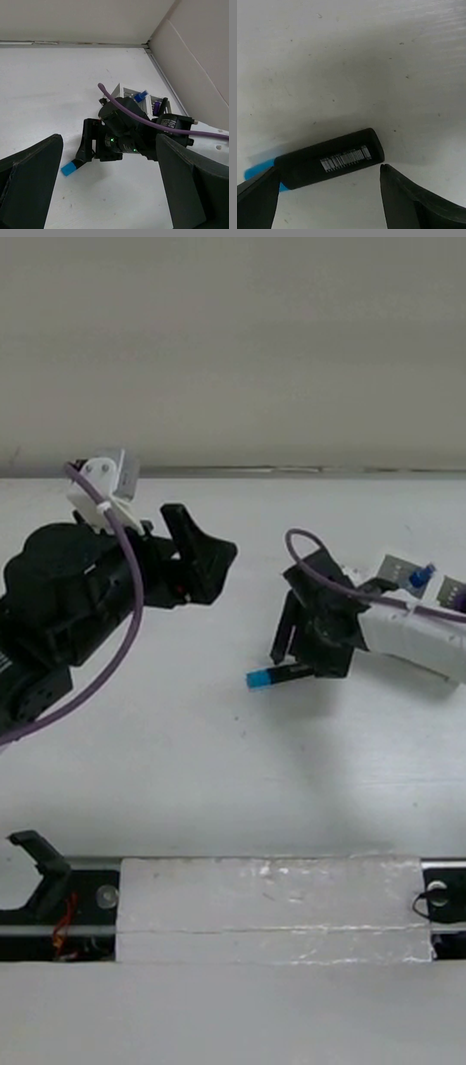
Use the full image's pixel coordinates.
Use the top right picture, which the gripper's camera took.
From the wrist camera view, how far is the marker at pixel (x=328, y=158) from the fingertips (inches)? Reply in plain English. -> Straight-line range from the fingertips to the marker at pixel (x=328, y=158): 0.4 in.
